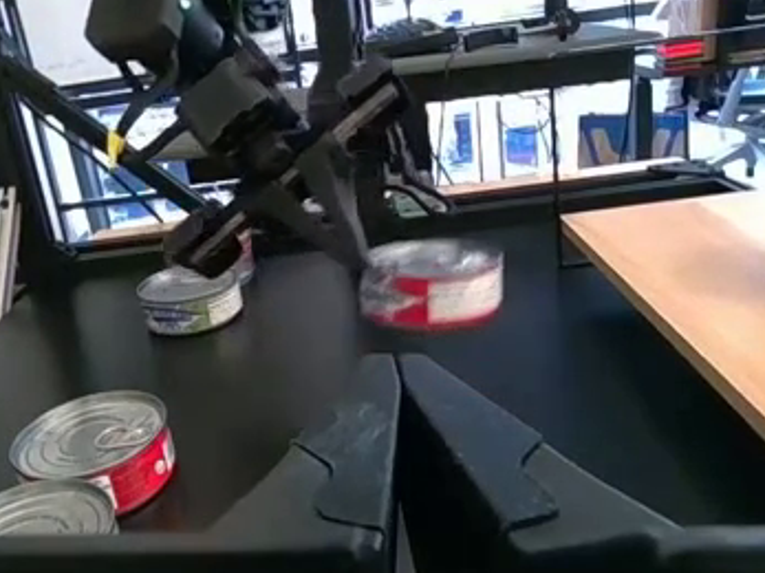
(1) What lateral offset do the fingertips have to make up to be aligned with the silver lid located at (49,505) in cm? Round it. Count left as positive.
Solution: +15
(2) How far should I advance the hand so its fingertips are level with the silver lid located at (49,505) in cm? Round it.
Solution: 19
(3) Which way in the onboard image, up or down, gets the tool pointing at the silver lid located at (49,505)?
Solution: down
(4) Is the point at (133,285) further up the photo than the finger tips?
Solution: yes
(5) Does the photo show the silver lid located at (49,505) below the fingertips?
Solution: yes
